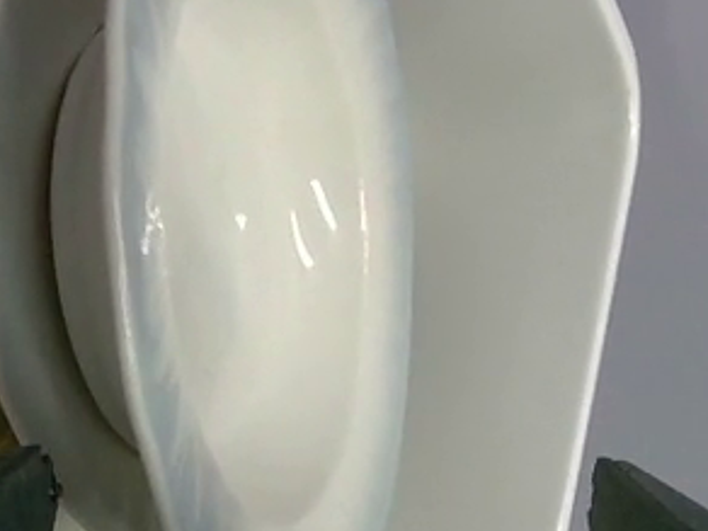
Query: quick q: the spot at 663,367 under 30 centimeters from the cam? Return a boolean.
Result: false
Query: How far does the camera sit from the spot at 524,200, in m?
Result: That's 0.423 meters.
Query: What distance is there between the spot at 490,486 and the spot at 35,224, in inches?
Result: Best guess: 9.6 inches.
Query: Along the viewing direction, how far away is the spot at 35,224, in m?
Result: It's 0.180 meters away.
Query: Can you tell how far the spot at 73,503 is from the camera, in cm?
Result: Roughly 18.7 centimeters from the viewpoint.
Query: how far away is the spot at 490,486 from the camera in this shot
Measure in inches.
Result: Estimated at 14.7 inches.
